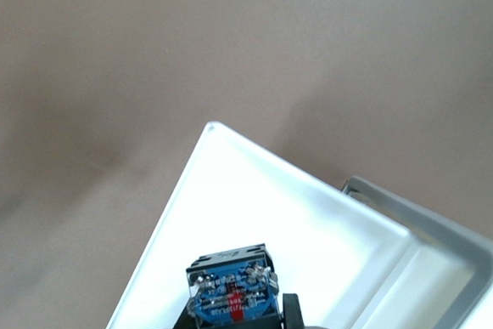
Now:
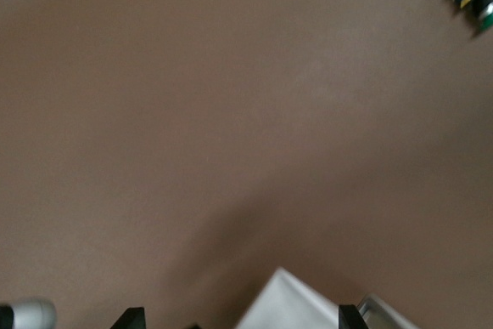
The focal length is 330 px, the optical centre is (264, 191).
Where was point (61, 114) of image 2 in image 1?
[7, 21]
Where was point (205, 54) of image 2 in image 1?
out of view
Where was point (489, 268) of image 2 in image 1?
[477, 142]
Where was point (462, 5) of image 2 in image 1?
out of view
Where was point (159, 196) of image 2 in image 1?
[123, 100]
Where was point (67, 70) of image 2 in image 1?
out of view
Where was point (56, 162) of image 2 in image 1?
[14, 75]
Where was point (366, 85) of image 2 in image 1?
out of view
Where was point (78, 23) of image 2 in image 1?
out of view
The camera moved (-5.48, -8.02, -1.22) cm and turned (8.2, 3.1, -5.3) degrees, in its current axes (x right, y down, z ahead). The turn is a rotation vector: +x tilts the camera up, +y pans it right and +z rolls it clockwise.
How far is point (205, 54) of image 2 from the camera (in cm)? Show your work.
Same point in image 1: out of view, so can't triangulate
Depth: about 41.9 cm
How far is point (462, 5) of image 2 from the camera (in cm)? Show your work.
Same point in image 1: out of view, so can't triangulate
Depth: about 40.6 cm
